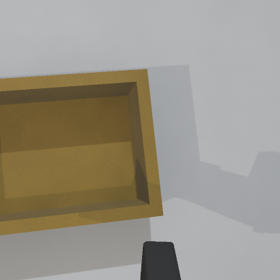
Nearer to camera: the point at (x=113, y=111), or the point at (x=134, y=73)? the point at (x=134, y=73)
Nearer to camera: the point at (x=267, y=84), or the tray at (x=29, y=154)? the tray at (x=29, y=154)
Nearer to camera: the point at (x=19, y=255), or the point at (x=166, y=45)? the point at (x=19, y=255)
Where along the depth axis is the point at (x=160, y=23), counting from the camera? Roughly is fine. 21 cm
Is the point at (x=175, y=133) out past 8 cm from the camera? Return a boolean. true
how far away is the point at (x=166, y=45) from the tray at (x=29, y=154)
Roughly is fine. 11 cm
